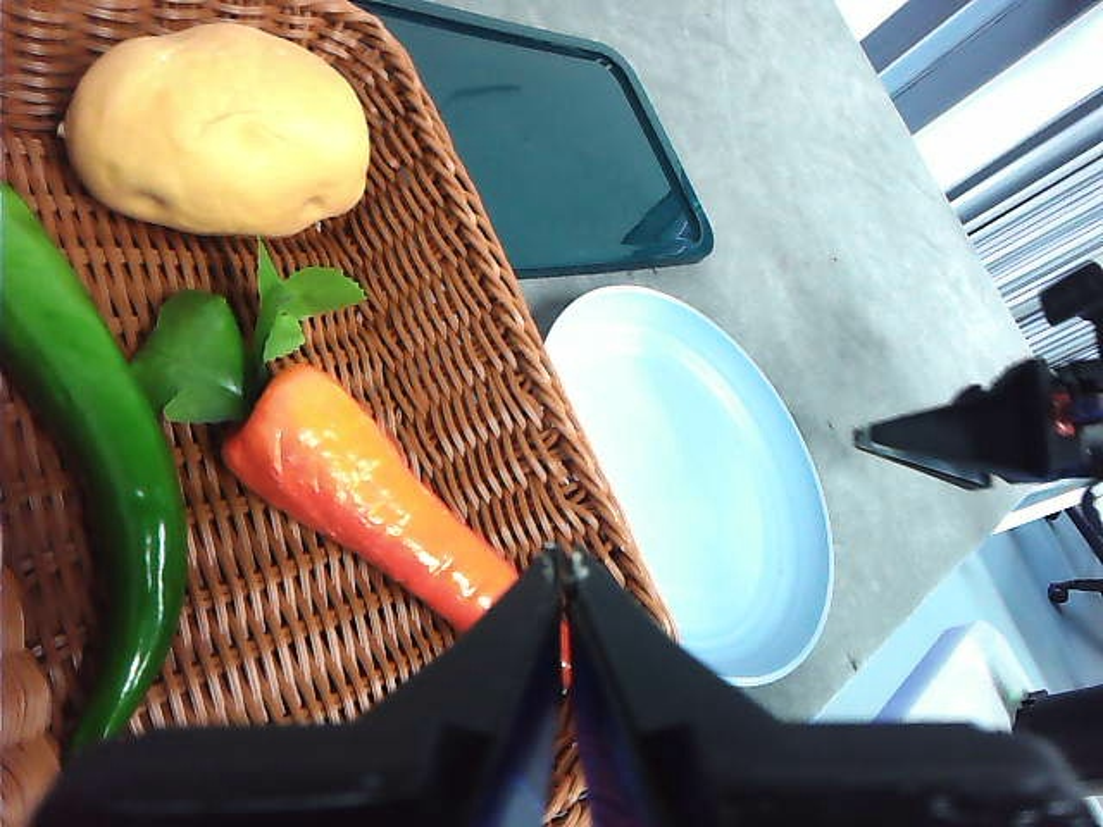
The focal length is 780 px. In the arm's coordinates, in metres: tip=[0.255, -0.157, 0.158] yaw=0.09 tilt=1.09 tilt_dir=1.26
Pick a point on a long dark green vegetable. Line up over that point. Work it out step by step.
Long dark green vegetable: pixel (95, 502)
Going straight down, the gripper lands at: (275, 731)
Error right in the picture ≈ -0.065 m
Error up in the picture ≈ 0.044 m
Picture right, in the arm's axes = (cos(yaw), sin(yaw)) = (cos(0.09), sin(0.09)) = (0.996, 0.090)
Picture up, in the arm's axes = (-sin(yaw), cos(yaw)) = (-0.090, 0.996)
Move = error right · picture right + error up · picture up = -0.065 · (0.996, 0.090) + 0.044 · (-0.090, 0.996) = (-0.069, 0.038) m
New position = tip + move = (0.255, -0.157) + (-0.069, 0.038) = (0.186, -0.119) m
Length of the move = √((-0.069)² + 0.038²) = 0.079 m
Already lined up (within 0.02 m)? 0.079 ≥ 0.02, so no
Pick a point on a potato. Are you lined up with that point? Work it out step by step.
Potato: pixel (218, 131)
Going straight down, the gripper lands at: (275, 731)
Error right in the picture ≈ -0.071 m
Error up in the picture ≈ 0.147 m
Picture right, in the arm's axes = (cos(yaw), sin(yaw)) = (cos(0.09), sin(0.09)) = (0.996, 0.090)
Picture up, in the arm's axes = (-sin(yaw), cos(yaw)) = (-0.090, 0.996)
Move = error right · picture right + error up · picture up = -0.071 · (0.996, 0.090) + 0.147 · (-0.090, 0.996) = (-0.084, 0.140) m
New position = tip + move = (0.255, -0.157) + (-0.084, 0.140) = (0.171, -0.017) m
Length of the move = √((-0.084)² + 0.140²) = 0.163 m
Lined up (within 0.02 m)? 0.163 ≥ 0.02, so no
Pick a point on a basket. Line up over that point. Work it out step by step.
Basket: pixel (433, 347)
Going straight down, the gripper lands at: (275, 731)
Error right in the picture ≈ 0.021 m
Error up in the picture ≈ 0.134 m
Picture right, in the arm's axes = (cos(yaw), sin(yaw)) = (cos(0.09), sin(0.09)) = (0.996, 0.090)
Picture up, in the arm's axes = (-sin(yaw), cos(yaw)) = (-0.090, 0.996)
Move = error right · picture right + error up · picture up = 0.021 · (0.996, 0.090) + 0.134 · (-0.090, 0.996) = (0.009, 0.135) m
New position = tip + move = (0.255, -0.157) + (0.009, 0.135) = (0.264, -0.022) m
Length of the move = √(0.009² + 0.135²) = 0.135 m
Already lined up (within 0.02 m)? 0.135 ≥ 0.02, so no
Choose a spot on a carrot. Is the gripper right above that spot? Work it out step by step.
Carrot: pixel (371, 502)
Going straight down, the gripper lands at: (275, 731)
Error right in the picture ≈ 0.001 m
Error up in the picture ≈ 0.057 m
Picture right, in the arm's axes = (cos(yaw), sin(yaw)) = (cos(0.09), sin(0.09)) = (0.996, 0.090)
Picture up, in the arm's axes = (-sin(yaw), cos(yaw)) = (-0.090, 0.996)
Move = error right · picture right + error up · picture up = 0.001 · (0.996, 0.090) + 0.057 · (-0.090, 0.996) = (-0.004, 0.057) m
New position = tip + move = (0.255, -0.157) + (-0.004, 0.057) = (0.251, -0.100) m
Length of the move = √((-0.004)² + 0.057²) = 0.057 m
Lined up (within 0.02 m)? 0.057 ≥ 0.02, so no
